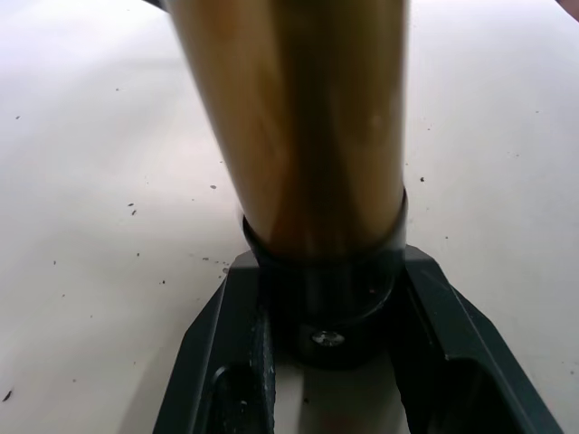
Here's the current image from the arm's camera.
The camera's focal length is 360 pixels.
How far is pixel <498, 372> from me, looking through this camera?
About 5.7 centimetres

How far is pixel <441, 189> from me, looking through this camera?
About 12.4 centimetres

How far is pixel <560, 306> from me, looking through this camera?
About 9.3 centimetres

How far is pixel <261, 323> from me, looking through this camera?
About 6.3 centimetres

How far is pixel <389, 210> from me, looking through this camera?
About 6.7 centimetres

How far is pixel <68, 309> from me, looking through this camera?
About 9.9 centimetres

